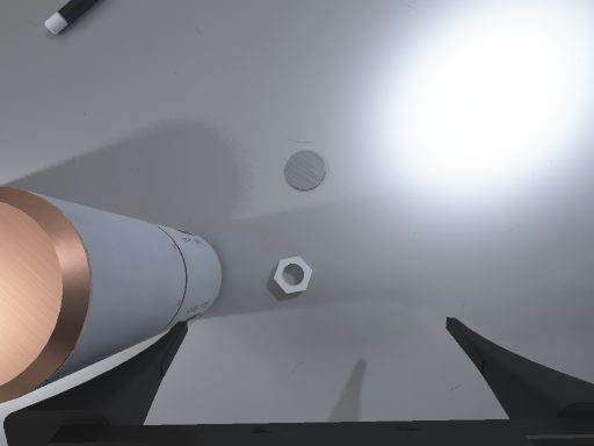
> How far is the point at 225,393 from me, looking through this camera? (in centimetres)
approx. 20.9 cm
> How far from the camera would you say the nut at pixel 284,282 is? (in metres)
approx. 0.204 m
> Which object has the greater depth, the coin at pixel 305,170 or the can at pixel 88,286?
the coin
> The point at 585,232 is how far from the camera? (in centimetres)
approx. 21.0 cm
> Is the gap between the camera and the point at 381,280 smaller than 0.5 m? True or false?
true
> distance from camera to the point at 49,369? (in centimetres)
approx. 8.5 cm
